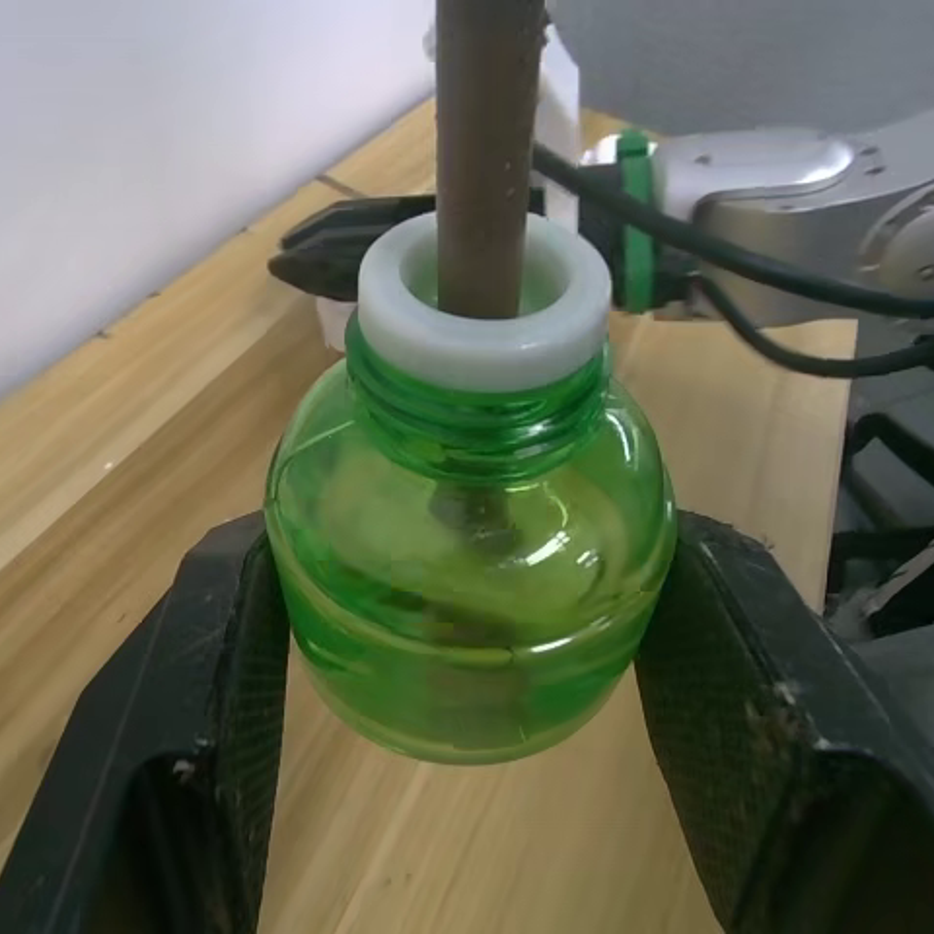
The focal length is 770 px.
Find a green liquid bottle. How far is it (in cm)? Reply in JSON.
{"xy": [469, 586], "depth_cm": 6.9}
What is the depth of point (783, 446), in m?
0.309
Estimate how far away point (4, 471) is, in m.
0.264
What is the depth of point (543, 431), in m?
0.064
